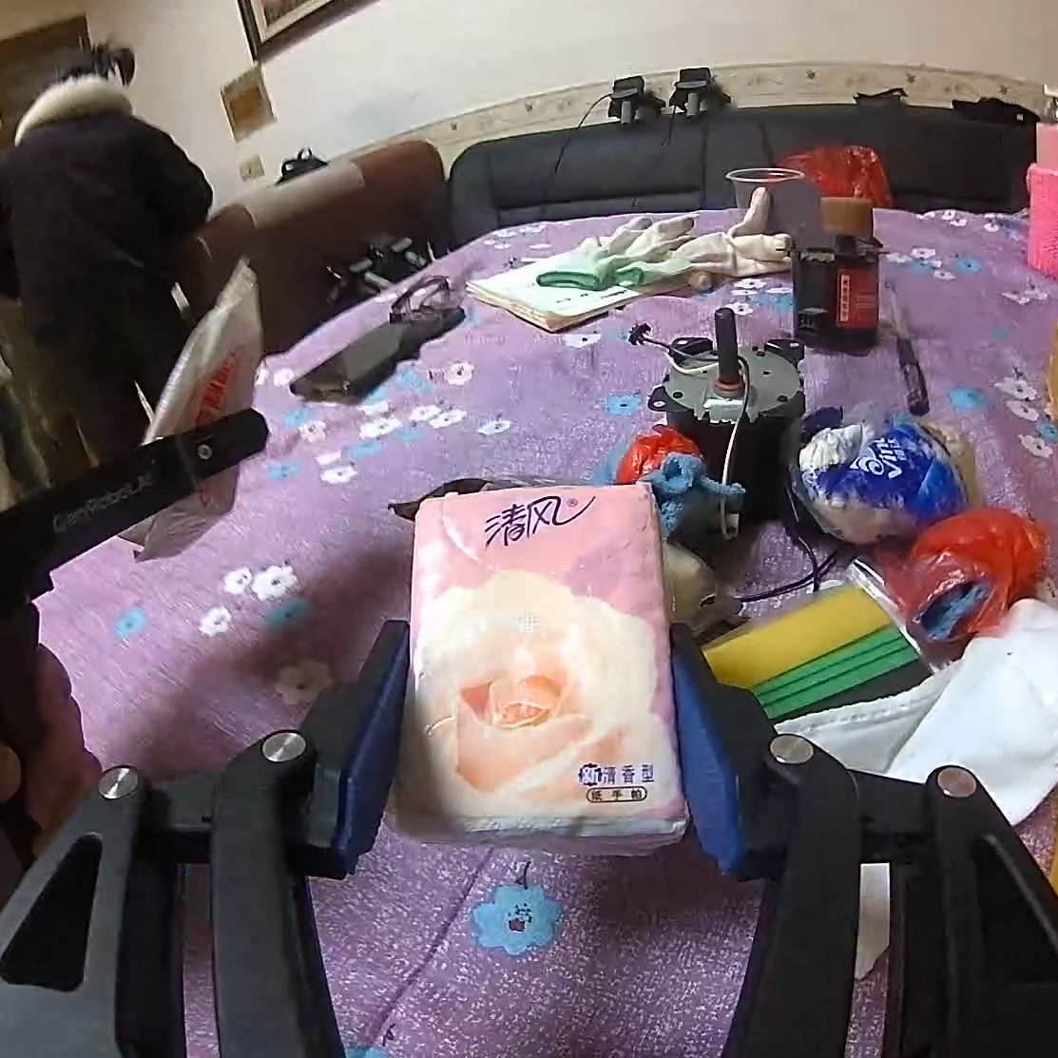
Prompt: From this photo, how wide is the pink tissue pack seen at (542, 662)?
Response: 1.9 in.

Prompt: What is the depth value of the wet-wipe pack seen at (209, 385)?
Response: 7.6 in.

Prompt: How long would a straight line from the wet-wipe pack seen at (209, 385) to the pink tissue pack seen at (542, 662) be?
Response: 6.5 in.

